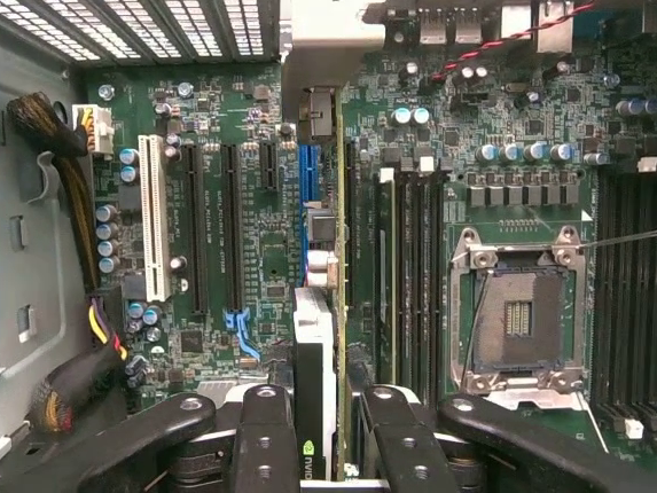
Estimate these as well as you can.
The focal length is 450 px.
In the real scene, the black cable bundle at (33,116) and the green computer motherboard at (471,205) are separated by 8.2 inches, point to point.
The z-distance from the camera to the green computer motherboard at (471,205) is 9.4 inches.
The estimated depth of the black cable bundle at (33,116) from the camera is 6.7 inches.
